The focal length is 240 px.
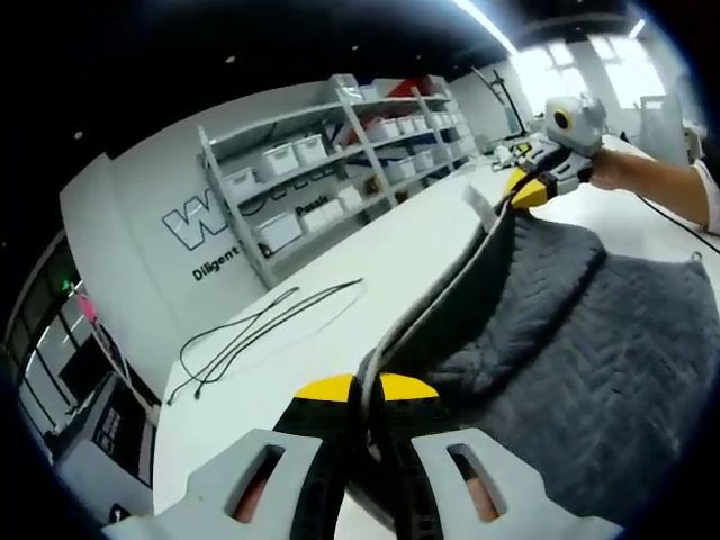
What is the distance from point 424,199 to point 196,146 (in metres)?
2.414

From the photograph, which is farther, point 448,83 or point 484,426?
point 448,83

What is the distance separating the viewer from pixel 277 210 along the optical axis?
2412 millimetres

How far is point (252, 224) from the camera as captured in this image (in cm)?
224.9

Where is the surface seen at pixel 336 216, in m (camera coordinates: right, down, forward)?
(-0.274, -0.522, 2.320)

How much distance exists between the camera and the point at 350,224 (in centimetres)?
285.0

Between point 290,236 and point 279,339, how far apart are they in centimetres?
186.2

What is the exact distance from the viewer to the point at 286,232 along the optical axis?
210.6cm

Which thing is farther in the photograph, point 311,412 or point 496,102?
point 496,102

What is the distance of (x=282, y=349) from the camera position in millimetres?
375

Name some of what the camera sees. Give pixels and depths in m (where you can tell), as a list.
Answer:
- white table (338,338): 0.337 m
- dark grey towel (585,338)

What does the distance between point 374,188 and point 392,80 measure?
2.635 meters

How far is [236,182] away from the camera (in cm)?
171.4

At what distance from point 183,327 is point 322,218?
1794 mm

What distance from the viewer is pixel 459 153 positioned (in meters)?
3.581

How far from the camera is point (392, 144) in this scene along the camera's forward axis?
340.4 cm

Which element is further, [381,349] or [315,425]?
[381,349]

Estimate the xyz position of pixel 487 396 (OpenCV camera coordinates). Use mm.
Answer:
(86, 89, 134)
